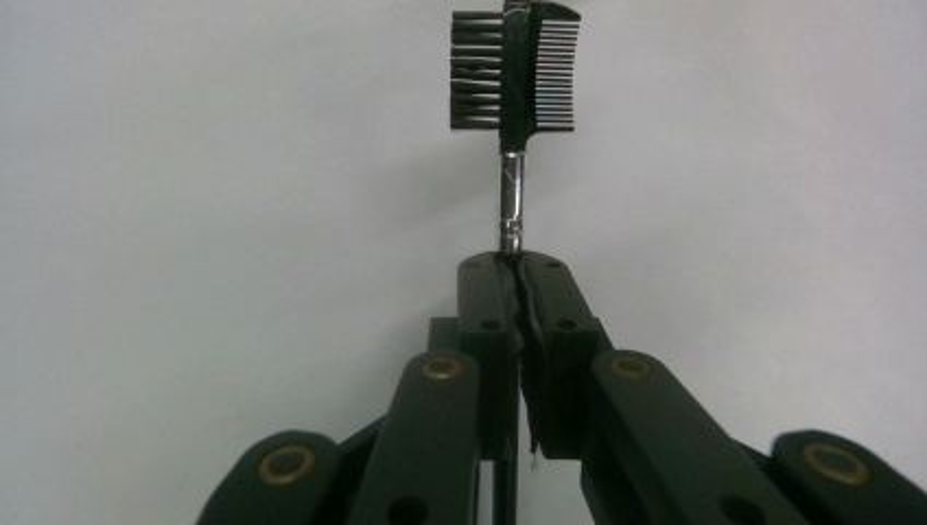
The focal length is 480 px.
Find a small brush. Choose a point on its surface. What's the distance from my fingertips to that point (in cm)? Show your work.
Where the fingertips would meet: pixel (504, 294), depth ≈ 11.4 cm
Small brush: pixel (512, 47), depth ≈ 8.2 cm
Ahead = object depth - fingertip depth = 8.2 - 11.4 = -3.2 cm
Right of the fingertips ≈ -0.1 cm
Down from the fingertips ≈ -4.5 cm
Distance = √(ahead² + right² + down²) = √((-3.2)² + (-0.1)² + (-4.5)²) = 5.5 cm
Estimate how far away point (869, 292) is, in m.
0.164
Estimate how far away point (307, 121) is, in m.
0.134
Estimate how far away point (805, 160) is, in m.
0.163
